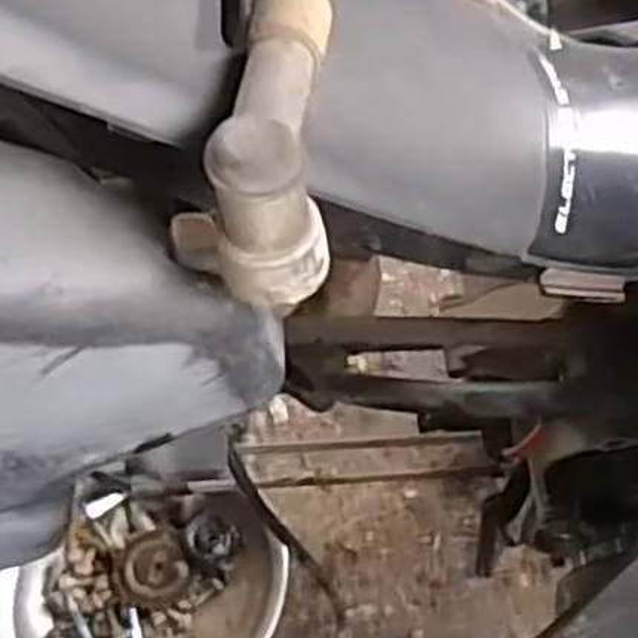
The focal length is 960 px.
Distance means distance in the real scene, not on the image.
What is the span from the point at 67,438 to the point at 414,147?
11.5 cm

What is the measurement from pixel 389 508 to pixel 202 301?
1.902 ft

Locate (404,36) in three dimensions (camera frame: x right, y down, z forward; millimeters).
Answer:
(23, -74, 259)

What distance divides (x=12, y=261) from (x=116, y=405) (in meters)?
0.05

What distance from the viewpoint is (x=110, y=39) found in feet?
0.67

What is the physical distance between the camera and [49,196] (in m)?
0.22

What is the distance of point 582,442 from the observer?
34.0 centimetres

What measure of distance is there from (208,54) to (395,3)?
7.2 cm

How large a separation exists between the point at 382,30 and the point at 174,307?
0.09 metres

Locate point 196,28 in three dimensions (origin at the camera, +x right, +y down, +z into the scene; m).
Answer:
(-0.024, -0.060, 0.215)

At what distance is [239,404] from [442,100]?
0.10 m

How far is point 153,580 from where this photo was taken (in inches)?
30.58

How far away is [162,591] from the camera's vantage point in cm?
77.3

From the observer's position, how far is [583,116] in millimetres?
283

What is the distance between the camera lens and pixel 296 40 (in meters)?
0.21

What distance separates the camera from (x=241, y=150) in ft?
0.63

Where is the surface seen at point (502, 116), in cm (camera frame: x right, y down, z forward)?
(5.2, -5.7, 26.9)

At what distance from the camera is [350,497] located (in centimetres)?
79.4
